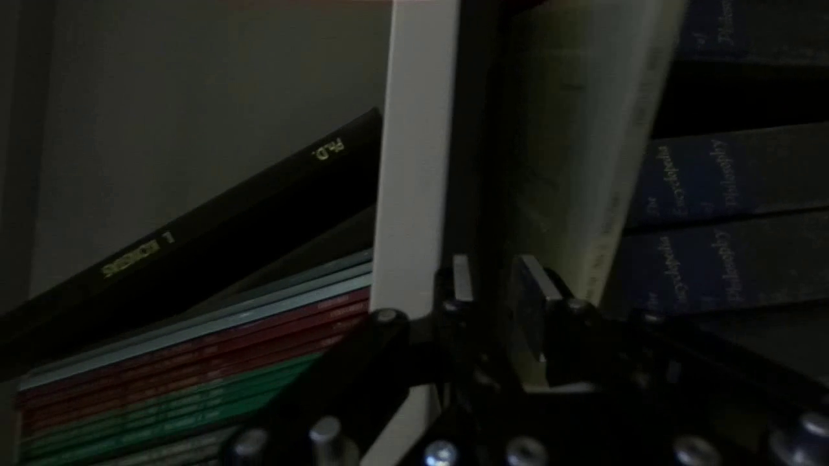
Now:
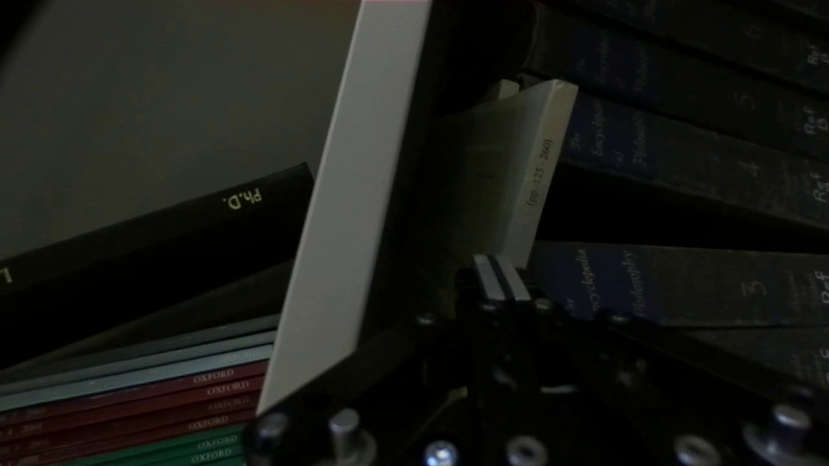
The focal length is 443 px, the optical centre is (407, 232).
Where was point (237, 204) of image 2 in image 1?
[324, 155]
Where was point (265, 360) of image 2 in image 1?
[370, 286]
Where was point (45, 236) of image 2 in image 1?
[183, 207]
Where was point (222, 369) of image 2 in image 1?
[339, 296]
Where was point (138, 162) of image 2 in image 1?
[240, 132]
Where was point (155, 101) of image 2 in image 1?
[241, 74]
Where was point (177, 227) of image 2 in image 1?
[282, 181]
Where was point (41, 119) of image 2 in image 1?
[158, 109]
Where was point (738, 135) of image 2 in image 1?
out of view
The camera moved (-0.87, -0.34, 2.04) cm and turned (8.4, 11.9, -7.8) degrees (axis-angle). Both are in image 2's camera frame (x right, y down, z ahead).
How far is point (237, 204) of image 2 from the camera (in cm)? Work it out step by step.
In image 1: (324, 155)
Lens distortion: small
Without the rotation = (324, 155) rotated by (-8.4, -11.9, 7.8) degrees = (233, 201)
Shift in x = 233 - 237 = -4 px, too small to triangulate
Depth: about 19.9 cm
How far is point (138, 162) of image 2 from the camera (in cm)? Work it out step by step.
In image 1: (240, 132)
Lens distortion: small
Without the rotation = (240, 132) rotated by (-8.4, -11.9, 7.8) degrees = (144, 162)
Shift in x = 144 - 138 = 6 px, too small to triangulate
Depth: about 41.0 cm
